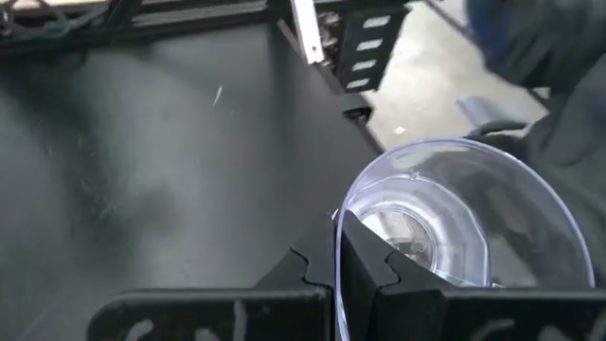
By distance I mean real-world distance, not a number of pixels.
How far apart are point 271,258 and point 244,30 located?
35.7 cm

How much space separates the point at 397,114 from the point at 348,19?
123.2 cm

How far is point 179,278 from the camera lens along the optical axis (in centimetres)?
25.0

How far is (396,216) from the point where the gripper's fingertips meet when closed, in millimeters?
45

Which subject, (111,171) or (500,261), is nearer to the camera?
(500,261)

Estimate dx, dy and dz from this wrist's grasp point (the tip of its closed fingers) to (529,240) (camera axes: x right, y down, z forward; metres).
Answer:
(0.078, 0.007, 0.010)

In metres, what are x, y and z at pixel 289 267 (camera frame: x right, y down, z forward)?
(-0.003, 0.020, 0.066)

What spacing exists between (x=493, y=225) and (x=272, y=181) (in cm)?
21.7

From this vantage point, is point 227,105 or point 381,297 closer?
point 381,297

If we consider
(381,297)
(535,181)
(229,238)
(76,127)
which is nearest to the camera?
(381,297)

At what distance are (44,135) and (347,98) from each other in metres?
0.342

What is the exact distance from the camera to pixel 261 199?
0.982 ft

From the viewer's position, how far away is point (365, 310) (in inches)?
2.72

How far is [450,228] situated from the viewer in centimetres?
13.7

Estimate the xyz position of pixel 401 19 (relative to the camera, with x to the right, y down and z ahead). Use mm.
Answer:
(185, -298, 589)

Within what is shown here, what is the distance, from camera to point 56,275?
0.791 feet

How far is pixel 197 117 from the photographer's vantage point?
35.2 centimetres

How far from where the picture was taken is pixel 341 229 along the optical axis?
0.090 m

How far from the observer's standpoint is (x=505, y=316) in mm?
36

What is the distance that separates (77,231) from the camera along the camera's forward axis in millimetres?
262

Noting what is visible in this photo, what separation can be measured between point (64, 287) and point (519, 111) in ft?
3.094

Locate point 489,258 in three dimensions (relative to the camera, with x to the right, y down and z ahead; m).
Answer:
(0.078, 0.036, 0.130)

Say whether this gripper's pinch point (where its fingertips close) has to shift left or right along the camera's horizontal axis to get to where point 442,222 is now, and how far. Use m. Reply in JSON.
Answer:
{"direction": "right", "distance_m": 0.052}

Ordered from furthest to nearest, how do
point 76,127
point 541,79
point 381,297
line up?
point 541,79, point 76,127, point 381,297

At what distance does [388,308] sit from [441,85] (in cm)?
210.1

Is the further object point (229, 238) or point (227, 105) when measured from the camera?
point (227, 105)

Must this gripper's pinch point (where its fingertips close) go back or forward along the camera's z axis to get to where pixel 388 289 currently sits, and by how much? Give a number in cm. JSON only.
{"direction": "back", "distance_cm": 5.2}
